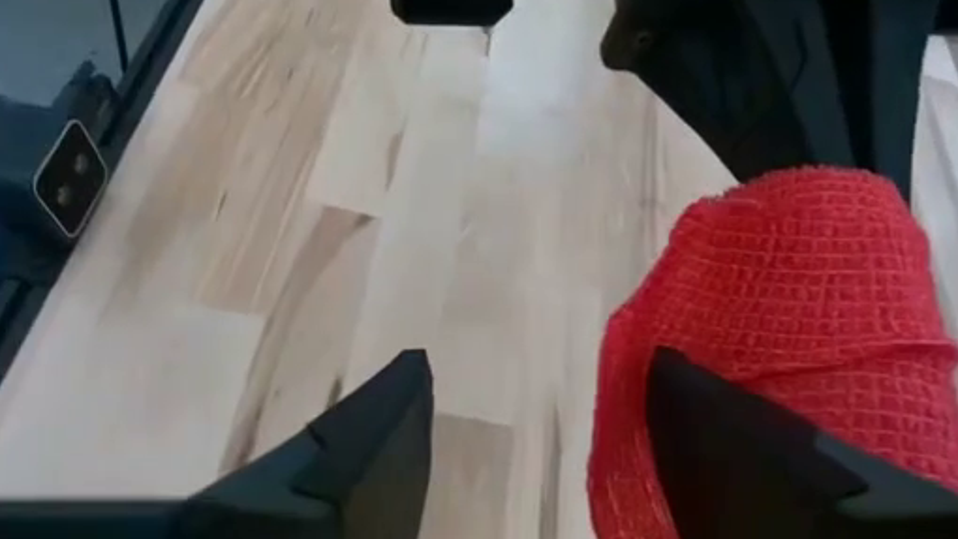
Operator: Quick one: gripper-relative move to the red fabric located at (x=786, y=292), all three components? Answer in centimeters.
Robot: right: 4 cm, then up: 2 cm, then back: 0 cm
